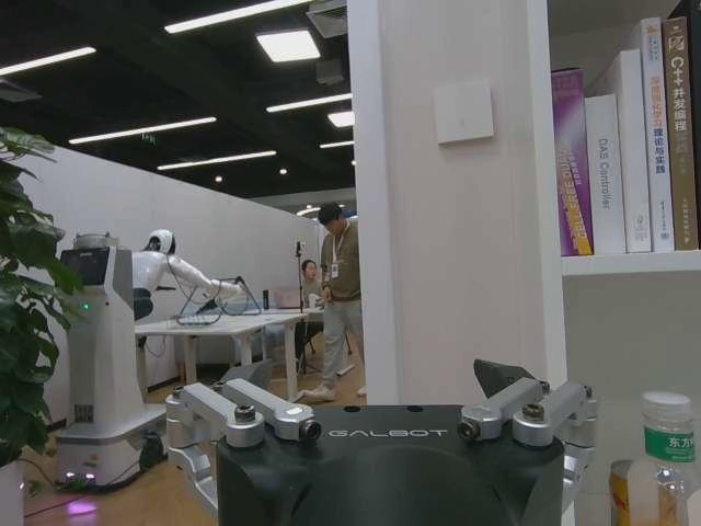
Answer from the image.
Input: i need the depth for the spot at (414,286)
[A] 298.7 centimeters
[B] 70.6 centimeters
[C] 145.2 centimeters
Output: [B] 70.6 centimeters
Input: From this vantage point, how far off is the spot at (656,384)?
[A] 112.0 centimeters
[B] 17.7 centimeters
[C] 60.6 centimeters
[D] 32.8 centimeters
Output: [C] 60.6 centimeters
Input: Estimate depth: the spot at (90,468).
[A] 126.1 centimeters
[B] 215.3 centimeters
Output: [B] 215.3 centimeters
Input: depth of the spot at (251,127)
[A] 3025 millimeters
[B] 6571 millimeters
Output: [B] 6571 millimeters
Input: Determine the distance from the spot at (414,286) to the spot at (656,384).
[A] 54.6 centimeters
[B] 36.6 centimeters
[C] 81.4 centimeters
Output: [B] 36.6 centimeters
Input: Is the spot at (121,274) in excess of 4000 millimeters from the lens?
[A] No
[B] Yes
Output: [A] No
